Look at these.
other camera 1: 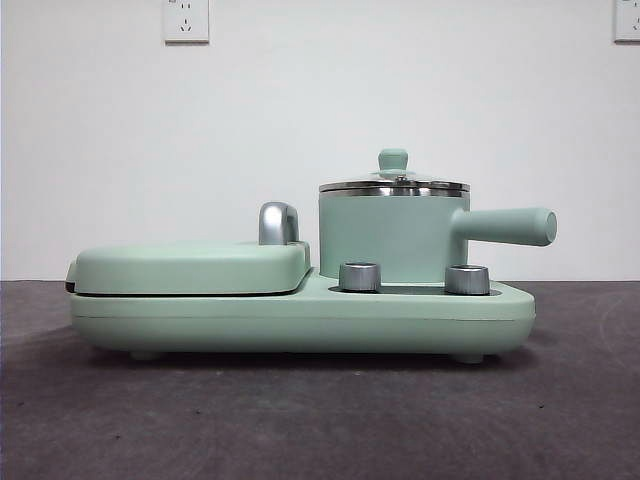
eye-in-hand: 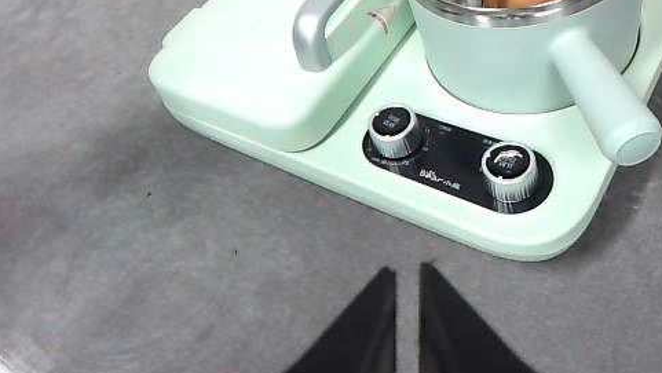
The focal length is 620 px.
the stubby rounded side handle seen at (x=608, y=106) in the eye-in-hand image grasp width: 3 cm
